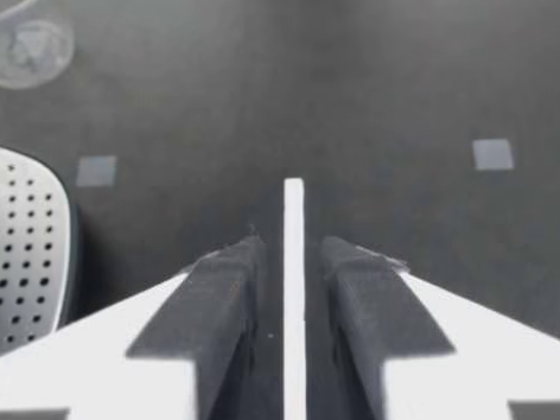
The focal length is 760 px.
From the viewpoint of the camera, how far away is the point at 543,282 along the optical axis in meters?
0.36

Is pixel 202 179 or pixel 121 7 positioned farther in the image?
pixel 121 7

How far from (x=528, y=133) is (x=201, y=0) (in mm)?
209

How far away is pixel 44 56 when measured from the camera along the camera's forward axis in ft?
1.38

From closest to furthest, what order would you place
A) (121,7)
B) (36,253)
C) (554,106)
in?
1. (36,253)
2. (554,106)
3. (121,7)

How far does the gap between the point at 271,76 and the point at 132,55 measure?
0.08 meters

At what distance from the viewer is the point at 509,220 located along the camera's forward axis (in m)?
0.37

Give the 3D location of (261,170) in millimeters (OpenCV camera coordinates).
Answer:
(-10, -21, 399)

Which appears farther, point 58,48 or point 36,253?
point 58,48

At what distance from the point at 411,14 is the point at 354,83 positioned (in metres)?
0.06

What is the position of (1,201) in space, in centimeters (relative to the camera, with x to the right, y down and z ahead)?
(-13.3, -0.4, 36.7)

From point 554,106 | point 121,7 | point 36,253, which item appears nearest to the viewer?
point 36,253

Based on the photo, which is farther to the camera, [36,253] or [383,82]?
[383,82]

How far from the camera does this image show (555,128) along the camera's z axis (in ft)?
1.30

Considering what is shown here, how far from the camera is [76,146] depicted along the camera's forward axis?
41.6cm

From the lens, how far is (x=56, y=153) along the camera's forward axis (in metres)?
0.41

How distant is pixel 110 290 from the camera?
37.1 cm

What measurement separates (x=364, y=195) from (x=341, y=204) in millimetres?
13

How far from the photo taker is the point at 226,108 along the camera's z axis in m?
0.42

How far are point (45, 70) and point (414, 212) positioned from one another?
22.1 cm

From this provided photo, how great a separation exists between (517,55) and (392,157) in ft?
0.32

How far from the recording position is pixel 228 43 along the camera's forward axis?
1.457ft

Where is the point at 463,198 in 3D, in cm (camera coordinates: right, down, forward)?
(9.3, -0.6, 38.1)
